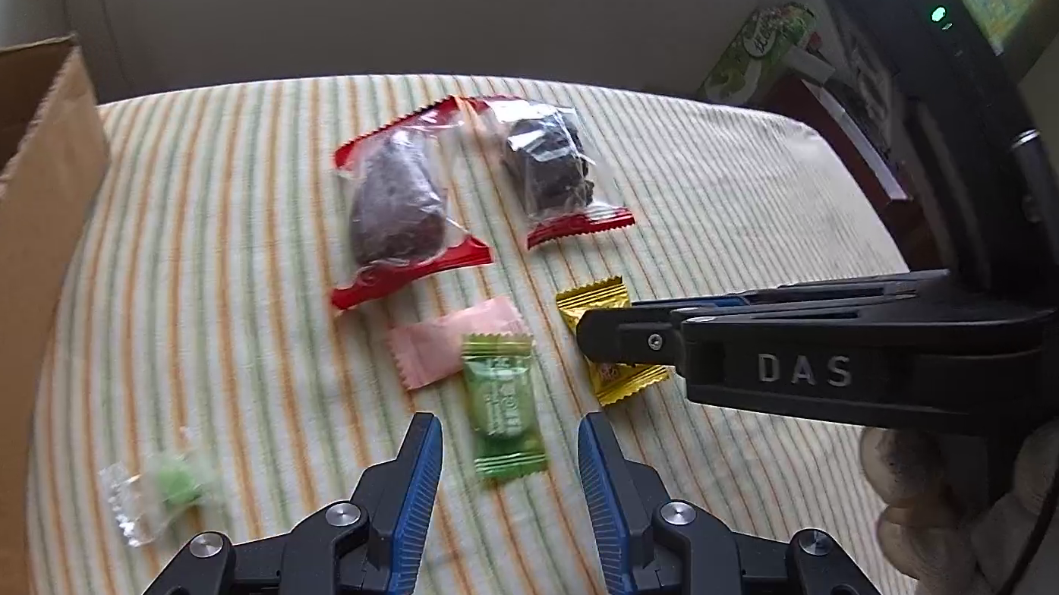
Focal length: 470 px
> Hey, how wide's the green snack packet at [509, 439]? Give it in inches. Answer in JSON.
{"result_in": 0.8}
